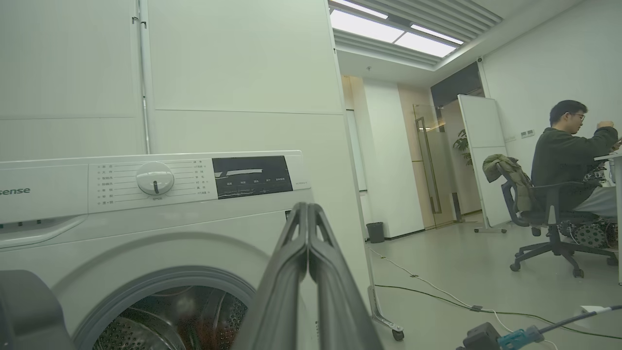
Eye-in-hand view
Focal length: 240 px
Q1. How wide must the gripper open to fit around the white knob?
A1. roughly 6 centimetres

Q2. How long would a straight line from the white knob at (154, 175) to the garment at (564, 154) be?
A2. roughly 225 centimetres

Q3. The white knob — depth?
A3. roughly 38 centimetres

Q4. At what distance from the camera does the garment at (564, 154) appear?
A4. roughly 150 centimetres

